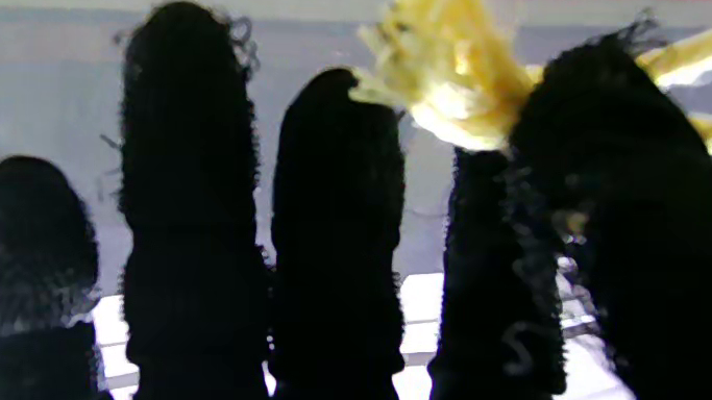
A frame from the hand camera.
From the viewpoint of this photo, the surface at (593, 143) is 6.9 centimetres away.
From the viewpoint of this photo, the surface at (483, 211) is 11.7 centimetres away.
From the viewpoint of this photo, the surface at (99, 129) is 22.7 centimetres away.
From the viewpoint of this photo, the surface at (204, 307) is 8.7 centimetres away.
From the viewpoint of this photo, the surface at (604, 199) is 6.7 centimetres away.
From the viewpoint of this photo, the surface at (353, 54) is 24.4 centimetres away.
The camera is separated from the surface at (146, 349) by 8.7 centimetres.
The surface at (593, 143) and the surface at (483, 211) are 4.9 centimetres apart.
